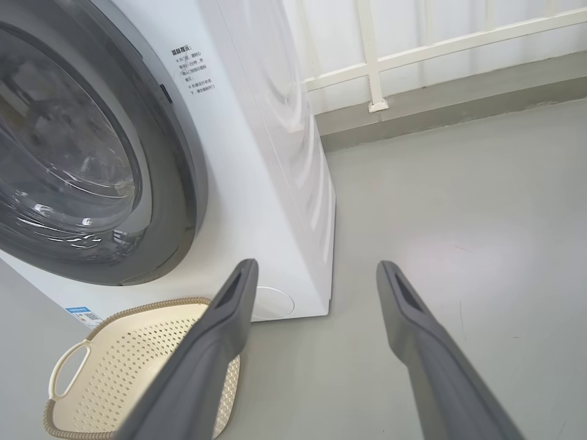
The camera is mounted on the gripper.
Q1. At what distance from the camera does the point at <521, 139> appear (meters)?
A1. About 0.778 m from the camera.

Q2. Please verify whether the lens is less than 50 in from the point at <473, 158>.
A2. Yes.

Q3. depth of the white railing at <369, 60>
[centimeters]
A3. Approximately 93.8 cm.

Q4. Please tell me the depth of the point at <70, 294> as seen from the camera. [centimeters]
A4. Estimated at 59.8 cm.

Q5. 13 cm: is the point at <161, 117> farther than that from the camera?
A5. Yes.

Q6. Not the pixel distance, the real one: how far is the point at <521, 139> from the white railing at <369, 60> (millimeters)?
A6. 512 mm or so.

